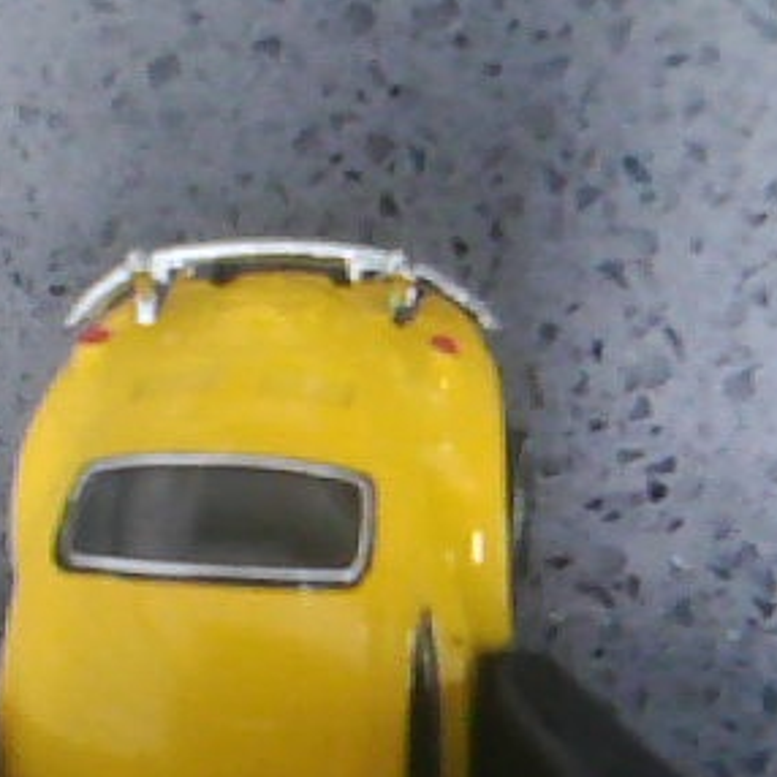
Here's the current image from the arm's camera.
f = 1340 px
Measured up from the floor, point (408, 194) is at 0.0 cm.
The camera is 13.4 cm above the floor.
